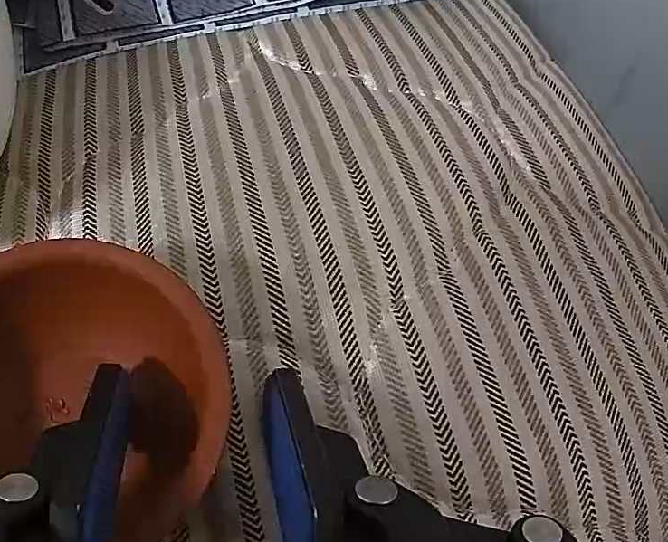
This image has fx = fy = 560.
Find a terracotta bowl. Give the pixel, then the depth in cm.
<42, 349>, 11 centimetres
